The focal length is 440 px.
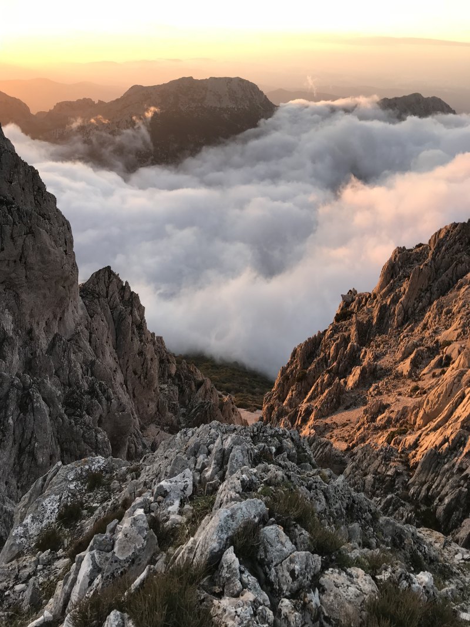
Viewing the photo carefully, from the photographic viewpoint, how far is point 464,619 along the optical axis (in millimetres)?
8523

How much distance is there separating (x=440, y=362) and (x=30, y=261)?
4241cm

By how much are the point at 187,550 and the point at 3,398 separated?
91.5 ft

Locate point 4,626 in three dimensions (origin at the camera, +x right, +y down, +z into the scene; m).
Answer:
(-5.07, 6.90, 9.66)

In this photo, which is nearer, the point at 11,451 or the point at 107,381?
the point at 11,451

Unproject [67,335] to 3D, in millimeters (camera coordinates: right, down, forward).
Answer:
(-16421, 2193, 43031)

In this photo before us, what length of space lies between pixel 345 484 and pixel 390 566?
7835 mm

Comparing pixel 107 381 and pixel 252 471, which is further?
pixel 107 381

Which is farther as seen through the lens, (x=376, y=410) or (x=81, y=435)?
(x=376, y=410)

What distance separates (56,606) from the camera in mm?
8797

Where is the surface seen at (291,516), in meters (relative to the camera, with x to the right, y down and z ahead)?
(1.28, 4.59, 9.90)

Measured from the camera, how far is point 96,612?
7.38 m

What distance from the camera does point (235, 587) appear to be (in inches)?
300

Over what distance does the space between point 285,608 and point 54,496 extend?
36.3 feet

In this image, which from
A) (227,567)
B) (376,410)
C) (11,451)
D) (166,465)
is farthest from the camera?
(376,410)

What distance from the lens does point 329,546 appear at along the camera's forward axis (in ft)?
30.6

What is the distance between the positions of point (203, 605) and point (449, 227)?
216ft

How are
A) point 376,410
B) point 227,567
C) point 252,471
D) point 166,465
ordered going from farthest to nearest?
point 376,410 → point 166,465 → point 252,471 → point 227,567

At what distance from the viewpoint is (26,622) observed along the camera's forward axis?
9.43m

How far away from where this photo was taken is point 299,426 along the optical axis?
5719cm

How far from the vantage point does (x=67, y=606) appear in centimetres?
828

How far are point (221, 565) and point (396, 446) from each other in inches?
1275

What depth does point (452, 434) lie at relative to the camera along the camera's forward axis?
3161 centimetres
